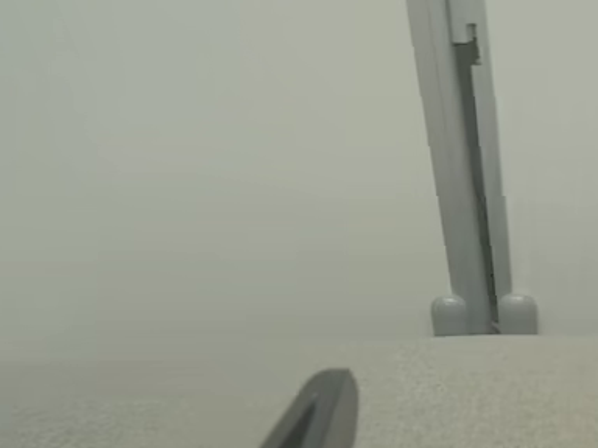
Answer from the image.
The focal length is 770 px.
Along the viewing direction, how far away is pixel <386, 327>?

83.5cm

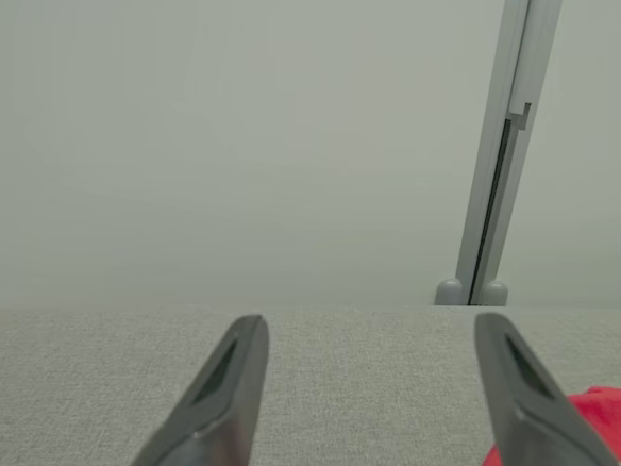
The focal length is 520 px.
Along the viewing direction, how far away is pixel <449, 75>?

68.1cm

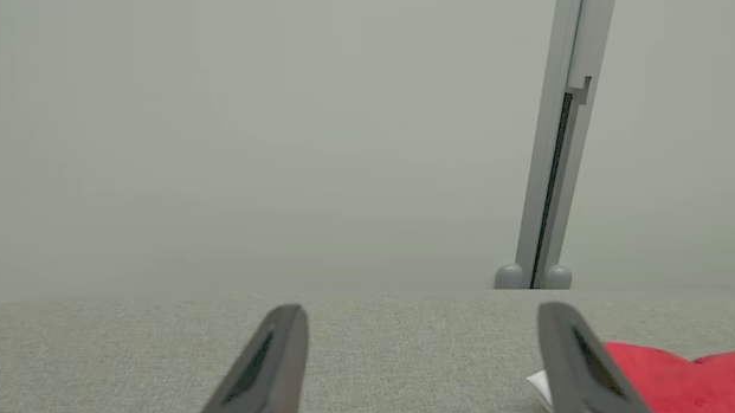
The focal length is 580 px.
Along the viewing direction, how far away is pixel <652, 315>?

44.3cm

